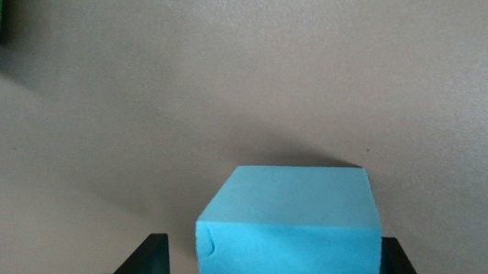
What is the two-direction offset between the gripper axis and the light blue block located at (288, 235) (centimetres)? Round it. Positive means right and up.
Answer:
[+1, +3]
